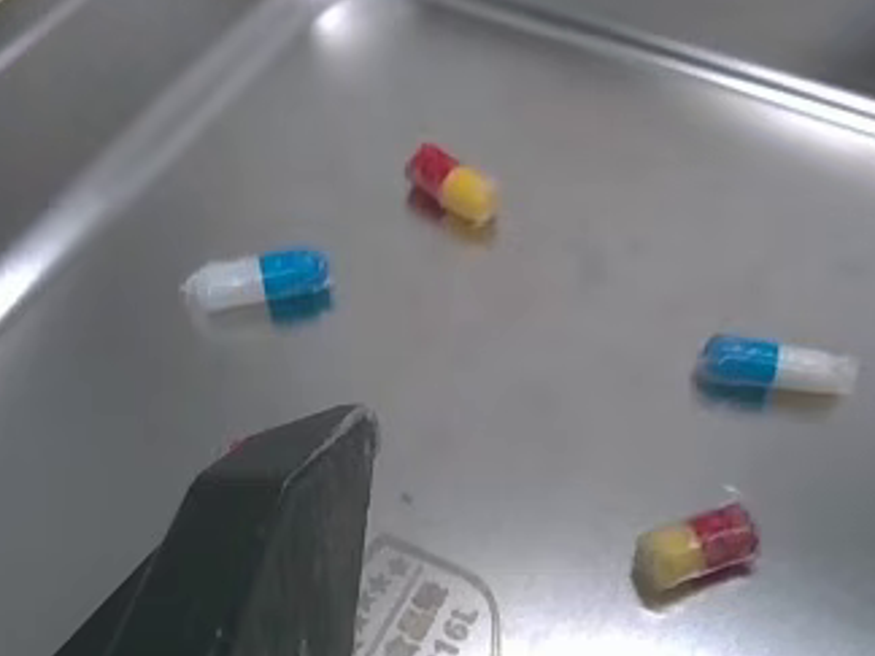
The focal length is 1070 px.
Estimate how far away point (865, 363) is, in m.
0.17
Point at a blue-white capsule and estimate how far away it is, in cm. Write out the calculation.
Pixel: (733, 363)
Edge pixels: (701, 359), (854, 370)
Size in pixels = √((854 - 701)² + (370 - 359)²) = 153 px
Real size ≈ 2.4 cm
Depth = focal length × real size / size in pixels = 1070 × 2.4 / 153 = 16.8 cm
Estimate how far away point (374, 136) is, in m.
0.20
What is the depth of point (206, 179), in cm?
19.2
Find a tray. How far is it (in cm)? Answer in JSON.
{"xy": [762, 120], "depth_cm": 20.9}
